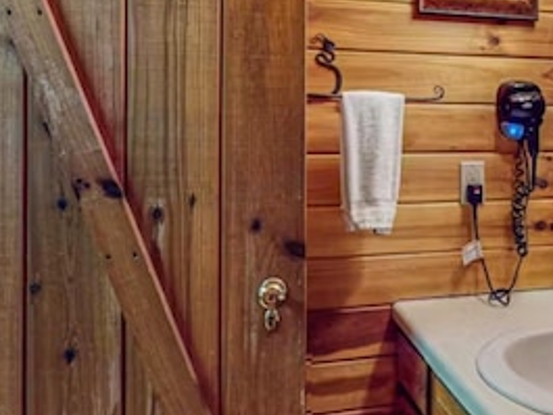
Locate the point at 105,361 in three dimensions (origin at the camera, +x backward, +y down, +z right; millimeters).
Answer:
(-1243, 286, -302)

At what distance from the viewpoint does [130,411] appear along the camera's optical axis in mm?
1253

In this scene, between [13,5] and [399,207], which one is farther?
[399,207]

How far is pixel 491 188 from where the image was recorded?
152 cm

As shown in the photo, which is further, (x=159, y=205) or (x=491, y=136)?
(x=491, y=136)

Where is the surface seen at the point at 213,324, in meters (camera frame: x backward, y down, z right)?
(-1.23, 0.22, -0.11)

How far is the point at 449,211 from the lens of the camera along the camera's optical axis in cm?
153

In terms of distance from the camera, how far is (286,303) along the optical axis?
1.21 metres

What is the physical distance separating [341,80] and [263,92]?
14.3 inches

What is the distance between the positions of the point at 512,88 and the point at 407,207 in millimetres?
418

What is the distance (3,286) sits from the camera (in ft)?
4.04

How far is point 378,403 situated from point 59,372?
2.52 ft

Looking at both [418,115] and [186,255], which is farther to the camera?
[418,115]

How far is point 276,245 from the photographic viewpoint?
120 centimetres

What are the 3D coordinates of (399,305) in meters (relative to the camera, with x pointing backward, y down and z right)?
(-1.52, 0.25, 0.33)

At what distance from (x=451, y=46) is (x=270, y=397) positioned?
96 cm

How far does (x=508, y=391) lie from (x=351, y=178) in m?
0.62

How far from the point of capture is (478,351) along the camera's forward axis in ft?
3.77

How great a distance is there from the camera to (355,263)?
5.01ft

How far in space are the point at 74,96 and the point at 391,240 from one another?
31.5 inches

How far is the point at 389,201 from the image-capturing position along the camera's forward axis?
4.56 ft
